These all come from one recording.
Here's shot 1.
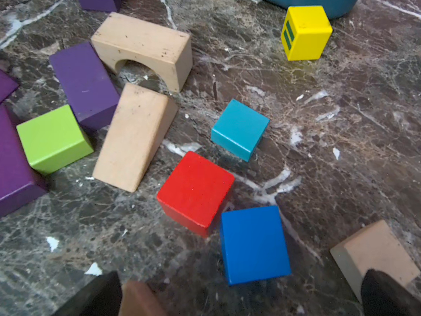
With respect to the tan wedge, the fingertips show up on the right side of the frame.
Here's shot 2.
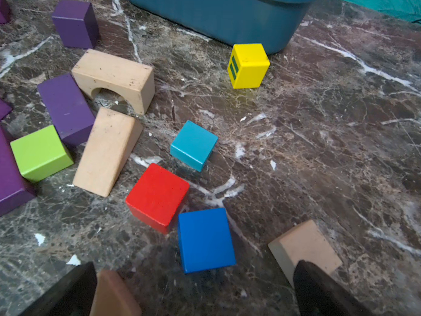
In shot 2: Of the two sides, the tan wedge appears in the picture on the left.
